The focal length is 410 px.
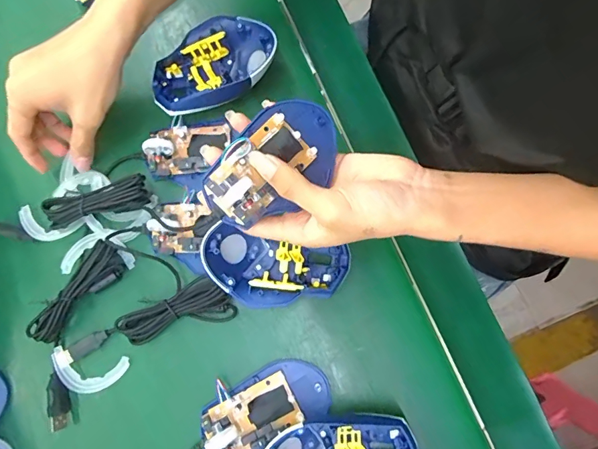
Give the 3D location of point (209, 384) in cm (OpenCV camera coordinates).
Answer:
(-7.7, 13.9, 35.7)

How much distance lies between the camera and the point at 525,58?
0.267m

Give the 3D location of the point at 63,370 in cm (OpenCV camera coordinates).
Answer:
(-20.3, 12.6, 35.6)

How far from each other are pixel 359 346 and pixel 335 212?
0.494 feet

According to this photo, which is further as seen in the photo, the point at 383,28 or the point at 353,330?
the point at 383,28

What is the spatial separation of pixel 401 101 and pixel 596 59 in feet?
0.669

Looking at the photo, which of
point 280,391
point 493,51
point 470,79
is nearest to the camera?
point 493,51

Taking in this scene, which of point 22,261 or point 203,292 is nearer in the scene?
point 203,292

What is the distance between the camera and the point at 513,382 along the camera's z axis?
0.356 m

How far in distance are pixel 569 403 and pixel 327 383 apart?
0.781 meters

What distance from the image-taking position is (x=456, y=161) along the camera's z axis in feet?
1.301

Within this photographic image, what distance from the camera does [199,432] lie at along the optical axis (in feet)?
1.141

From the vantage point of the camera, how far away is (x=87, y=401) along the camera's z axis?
357 mm

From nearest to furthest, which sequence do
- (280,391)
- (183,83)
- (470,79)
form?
1. (470,79)
2. (280,391)
3. (183,83)

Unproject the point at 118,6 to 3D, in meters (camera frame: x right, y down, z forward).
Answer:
(-0.138, -0.167, 0.315)

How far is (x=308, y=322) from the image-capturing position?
1.182 ft

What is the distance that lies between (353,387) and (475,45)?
28.4 centimetres

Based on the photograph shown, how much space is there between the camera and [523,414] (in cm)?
34.7

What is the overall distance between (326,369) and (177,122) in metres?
0.263

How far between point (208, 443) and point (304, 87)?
0.331 m

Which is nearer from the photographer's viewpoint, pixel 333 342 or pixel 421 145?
pixel 333 342

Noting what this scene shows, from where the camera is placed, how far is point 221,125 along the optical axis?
39.0cm

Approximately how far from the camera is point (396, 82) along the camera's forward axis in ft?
1.409
